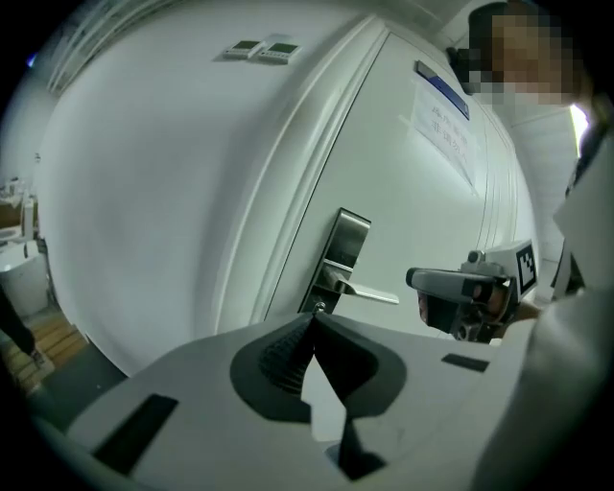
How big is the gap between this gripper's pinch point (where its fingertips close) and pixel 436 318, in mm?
167

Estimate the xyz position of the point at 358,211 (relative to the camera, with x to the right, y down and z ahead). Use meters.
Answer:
(0.099, -0.064, 0.275)

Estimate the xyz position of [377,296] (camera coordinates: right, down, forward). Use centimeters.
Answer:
(11.9, 9.1, 22.7)

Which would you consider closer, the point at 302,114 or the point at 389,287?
the point at 302,114

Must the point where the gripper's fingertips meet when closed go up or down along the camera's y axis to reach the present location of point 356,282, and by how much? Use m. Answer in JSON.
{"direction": "down", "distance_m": 0.029}

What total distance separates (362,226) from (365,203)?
49mm

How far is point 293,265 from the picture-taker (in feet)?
0.902

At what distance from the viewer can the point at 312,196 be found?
26.2 cm

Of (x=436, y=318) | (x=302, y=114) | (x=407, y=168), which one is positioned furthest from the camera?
(x=407, y=168)

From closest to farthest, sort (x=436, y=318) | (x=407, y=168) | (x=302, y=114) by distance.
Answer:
(x=436, y=318)
(x=302, y=114)
(x=407, y=168)

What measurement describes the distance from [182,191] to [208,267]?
164 mm

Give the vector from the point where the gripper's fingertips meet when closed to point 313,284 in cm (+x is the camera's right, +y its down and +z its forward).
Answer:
(0.1, 2.5, 16.3)

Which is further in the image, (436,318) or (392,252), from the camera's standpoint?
(392,252)

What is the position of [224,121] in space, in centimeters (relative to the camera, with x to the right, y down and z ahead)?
(-17.2, -25.1, 21.8)

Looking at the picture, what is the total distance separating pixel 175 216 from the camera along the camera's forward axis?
23.3cm

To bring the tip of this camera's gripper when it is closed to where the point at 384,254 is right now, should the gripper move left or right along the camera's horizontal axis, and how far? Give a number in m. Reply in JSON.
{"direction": "right", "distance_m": 0.156}

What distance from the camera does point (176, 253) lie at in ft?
0.794

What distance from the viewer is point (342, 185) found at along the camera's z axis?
0.265m

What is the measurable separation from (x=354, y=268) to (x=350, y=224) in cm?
9.1

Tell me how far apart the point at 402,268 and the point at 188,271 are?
47.2 cm

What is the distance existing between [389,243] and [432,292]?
0.582ft

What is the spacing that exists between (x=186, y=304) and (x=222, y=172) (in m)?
0.296

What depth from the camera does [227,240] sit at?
0.232 m

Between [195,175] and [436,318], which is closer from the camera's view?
[436,318]

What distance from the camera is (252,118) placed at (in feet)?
0.723

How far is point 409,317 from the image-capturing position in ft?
1.063

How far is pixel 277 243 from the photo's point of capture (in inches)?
10.25
